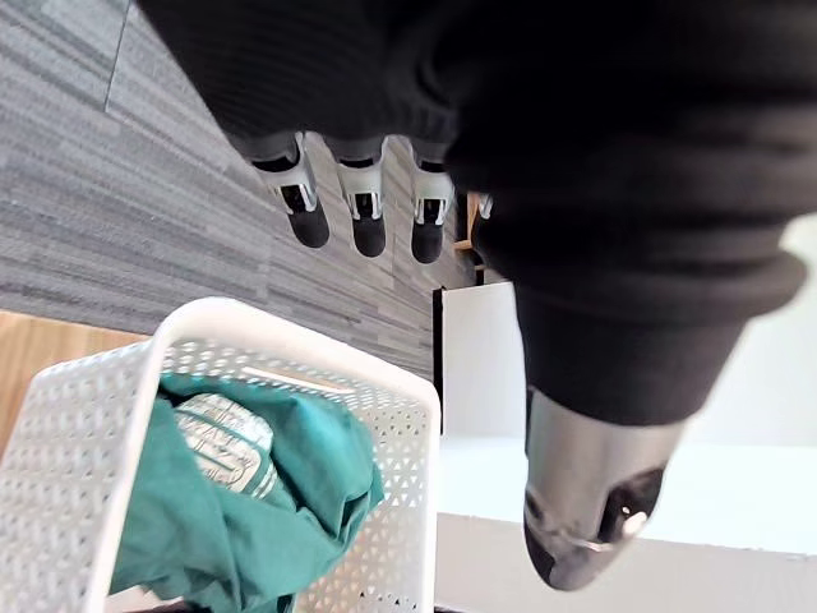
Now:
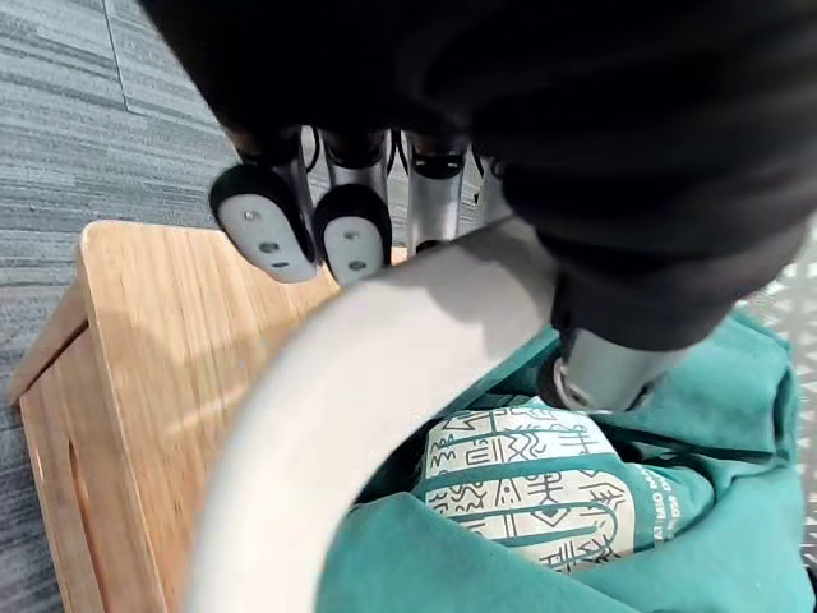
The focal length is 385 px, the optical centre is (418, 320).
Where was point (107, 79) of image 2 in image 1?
[96, 76]
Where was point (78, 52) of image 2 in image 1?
[77, 41]
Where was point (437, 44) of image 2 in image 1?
on the gripper
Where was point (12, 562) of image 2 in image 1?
out of view
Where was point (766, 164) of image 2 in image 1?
on the gripper
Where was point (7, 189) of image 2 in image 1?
out of view
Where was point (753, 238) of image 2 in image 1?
on the gripper
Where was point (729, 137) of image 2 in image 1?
on the gripper
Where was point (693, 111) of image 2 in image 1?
on the gripper
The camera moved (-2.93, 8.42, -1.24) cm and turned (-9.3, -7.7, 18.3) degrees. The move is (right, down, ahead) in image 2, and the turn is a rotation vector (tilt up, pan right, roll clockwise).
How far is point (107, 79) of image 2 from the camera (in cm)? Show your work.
In image 1: (96, 76)
Lens distortion: small
With the camera's turn undone = (96, 76) rotated by (9.3, 7.7, -18.3) degrees = (84, 124)
Disparity in y = 124 - 79 = 45 px
Pixels from centre = 124 - 320 = -196 px
Depth = (focal length * move down - pixels from centre * move ahead) / disparity = (385 * 8.42 - (-196) * (-1.24)) / 45 = (3241.7 - 243.04) / 45 = 2998.66 / 45 = 66.6 cm
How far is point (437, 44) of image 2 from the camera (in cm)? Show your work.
In image 1: it moves with the camera, so can't triangulate
Depth by eye: about 4.1 cm
